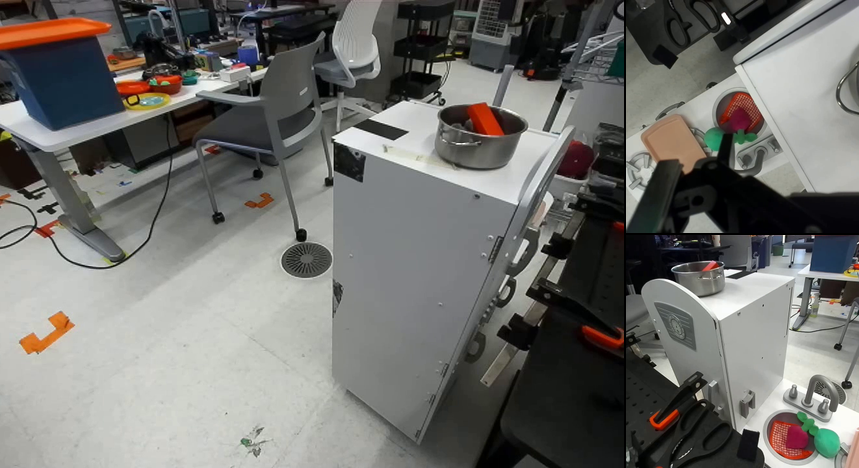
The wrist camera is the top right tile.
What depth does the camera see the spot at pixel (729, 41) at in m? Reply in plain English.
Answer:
Maybe 0.994m.
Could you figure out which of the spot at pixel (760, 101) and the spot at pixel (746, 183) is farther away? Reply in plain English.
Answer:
The spot at pixel (760, 101), it's more distant.
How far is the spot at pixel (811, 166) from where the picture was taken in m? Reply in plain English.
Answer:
It's about 0.301m away.
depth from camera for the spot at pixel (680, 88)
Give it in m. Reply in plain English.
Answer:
Close to 1.186m.
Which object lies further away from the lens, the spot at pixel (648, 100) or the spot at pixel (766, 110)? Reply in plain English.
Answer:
The spot at pixel (648, 100) is more distant.
